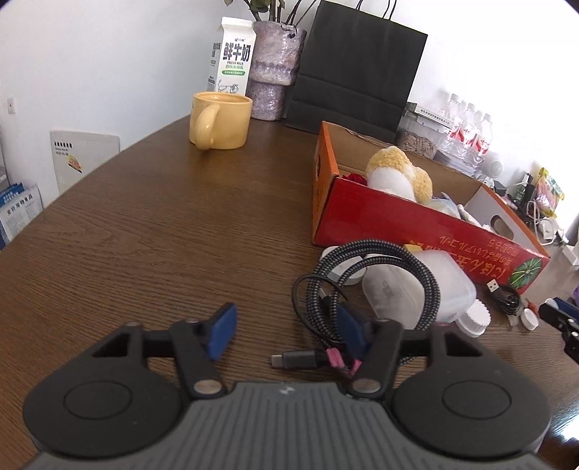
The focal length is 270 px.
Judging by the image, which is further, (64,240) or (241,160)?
(241,160)

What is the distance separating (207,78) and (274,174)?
0.491 metres

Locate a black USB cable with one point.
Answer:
[504,293]

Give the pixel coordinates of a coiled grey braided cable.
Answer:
(366, 278)

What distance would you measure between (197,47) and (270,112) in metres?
0.305

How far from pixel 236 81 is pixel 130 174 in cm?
34.3

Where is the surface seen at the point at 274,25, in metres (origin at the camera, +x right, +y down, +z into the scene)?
(-0.030, -0.446, 0.449)

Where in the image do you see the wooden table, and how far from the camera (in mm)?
(152, 224), 226 mm

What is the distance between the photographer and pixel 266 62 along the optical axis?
50.3 cm

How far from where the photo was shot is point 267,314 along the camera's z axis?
0.182 meters

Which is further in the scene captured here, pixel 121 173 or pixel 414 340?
pixel 121 173

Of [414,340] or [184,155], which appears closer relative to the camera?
[414,340]

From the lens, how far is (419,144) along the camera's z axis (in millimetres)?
573

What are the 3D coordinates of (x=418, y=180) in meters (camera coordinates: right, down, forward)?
(0.158, -0.068, 0.303)

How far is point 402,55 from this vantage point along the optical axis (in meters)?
0.466

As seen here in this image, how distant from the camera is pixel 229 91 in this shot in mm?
512

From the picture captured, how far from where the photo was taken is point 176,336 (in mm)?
85

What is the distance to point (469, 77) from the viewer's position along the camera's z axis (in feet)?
1.769

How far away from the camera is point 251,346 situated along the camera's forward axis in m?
0.159

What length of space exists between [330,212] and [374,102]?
1.471 feet

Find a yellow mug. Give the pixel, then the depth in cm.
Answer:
(221, 121), 36.2 cm
